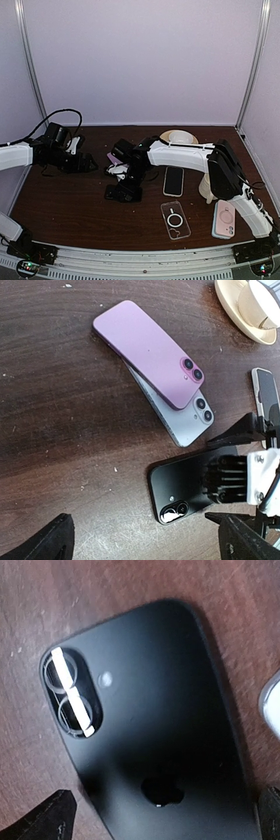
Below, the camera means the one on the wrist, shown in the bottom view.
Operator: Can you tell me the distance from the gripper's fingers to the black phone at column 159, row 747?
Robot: about 0.030 m
